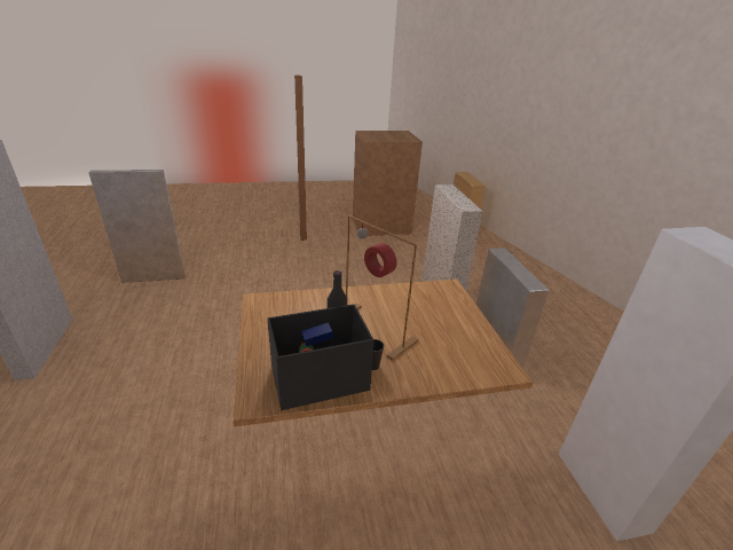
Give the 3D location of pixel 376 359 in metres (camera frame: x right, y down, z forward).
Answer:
(0.034, 0.294, 1.449)

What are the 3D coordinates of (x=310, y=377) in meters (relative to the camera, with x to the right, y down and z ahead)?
(-0.171, 0.316, 1.280)

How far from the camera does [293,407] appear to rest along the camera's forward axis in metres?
1.321

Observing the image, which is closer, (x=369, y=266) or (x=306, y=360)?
(x=306, y=360)

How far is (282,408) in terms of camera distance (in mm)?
1307

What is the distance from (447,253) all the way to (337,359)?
155.2cm

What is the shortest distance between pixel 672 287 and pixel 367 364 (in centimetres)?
116.1

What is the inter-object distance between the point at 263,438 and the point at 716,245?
7.122 feet

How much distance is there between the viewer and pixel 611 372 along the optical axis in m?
1.836

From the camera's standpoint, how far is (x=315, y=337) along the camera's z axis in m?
1.334

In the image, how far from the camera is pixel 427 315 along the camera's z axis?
178.0 cm

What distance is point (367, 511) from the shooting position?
192.8cm

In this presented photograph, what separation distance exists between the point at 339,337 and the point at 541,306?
4.819 ft

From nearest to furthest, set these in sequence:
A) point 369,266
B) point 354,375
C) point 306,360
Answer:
point 306,360
point 354,375
point 369,266

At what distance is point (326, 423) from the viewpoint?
2340 mm

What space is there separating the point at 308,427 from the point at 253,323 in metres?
0.919

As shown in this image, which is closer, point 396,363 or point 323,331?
point 323,331

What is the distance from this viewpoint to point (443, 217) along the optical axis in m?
2.668

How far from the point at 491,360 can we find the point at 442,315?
12.01 inches

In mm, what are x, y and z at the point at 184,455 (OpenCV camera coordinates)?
(-930, 924, 2126)

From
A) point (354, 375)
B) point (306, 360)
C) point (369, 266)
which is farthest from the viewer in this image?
point (369, 266)

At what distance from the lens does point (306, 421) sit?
7.697ft
